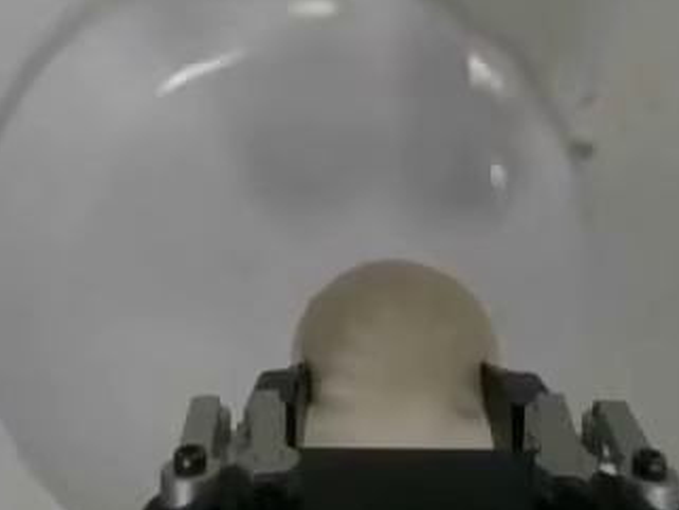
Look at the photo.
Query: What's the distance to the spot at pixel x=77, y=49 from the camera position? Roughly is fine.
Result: ~33 cm.
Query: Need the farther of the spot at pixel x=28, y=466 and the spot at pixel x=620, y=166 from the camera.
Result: The spot at pixel x=620, y=166.
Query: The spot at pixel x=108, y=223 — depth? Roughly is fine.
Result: ~35 cm.
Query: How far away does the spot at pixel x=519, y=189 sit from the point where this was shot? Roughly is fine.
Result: ~38 cm.
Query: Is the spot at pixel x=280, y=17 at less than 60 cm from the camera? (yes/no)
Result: Yes.
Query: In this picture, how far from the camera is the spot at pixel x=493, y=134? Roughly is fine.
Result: ~38 cm.
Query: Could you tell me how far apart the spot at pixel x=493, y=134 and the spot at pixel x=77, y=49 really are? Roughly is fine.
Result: ~22 cm.
